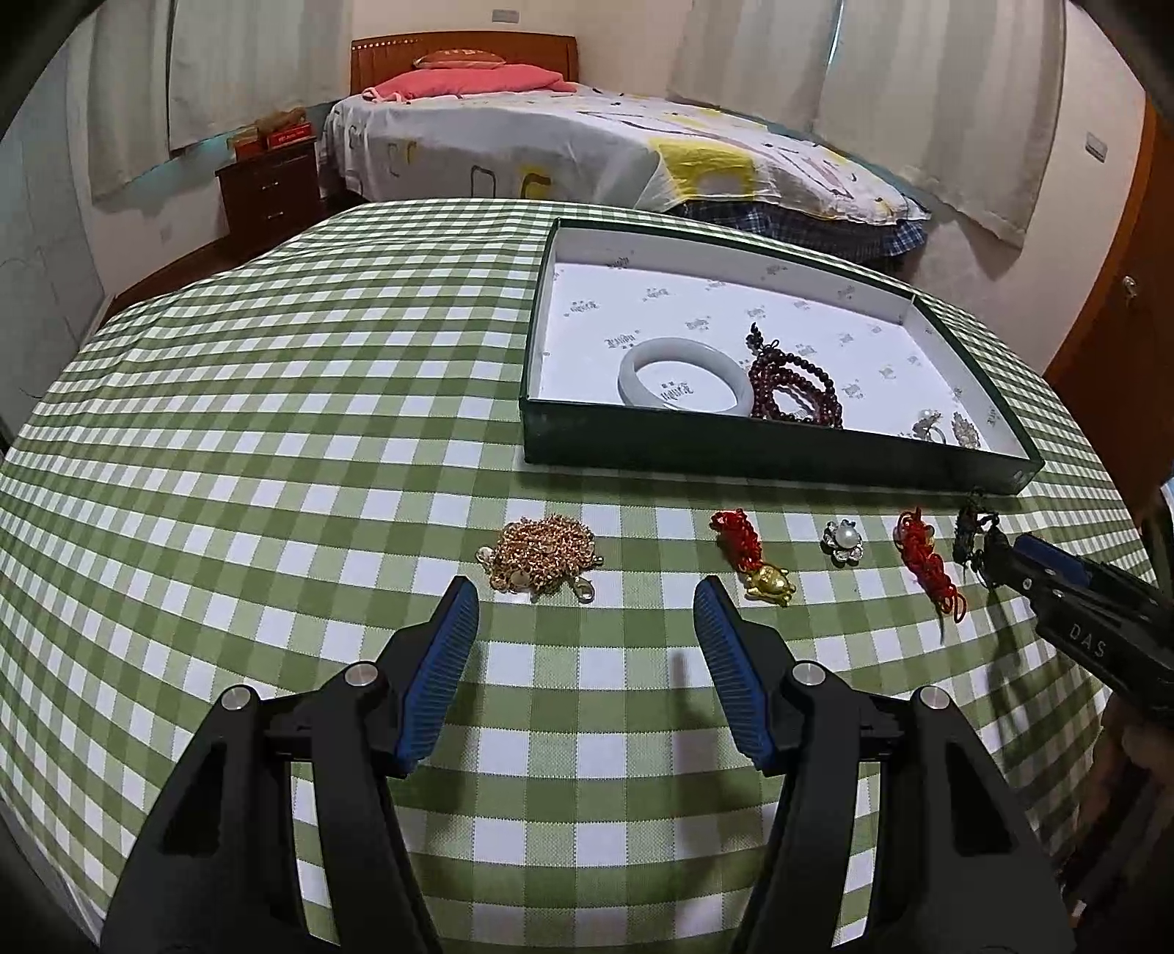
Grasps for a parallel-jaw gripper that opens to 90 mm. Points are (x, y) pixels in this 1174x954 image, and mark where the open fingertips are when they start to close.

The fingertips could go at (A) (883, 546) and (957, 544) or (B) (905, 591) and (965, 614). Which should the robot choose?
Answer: B

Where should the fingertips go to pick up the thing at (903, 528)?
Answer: [[885, 577], [962, 570]]

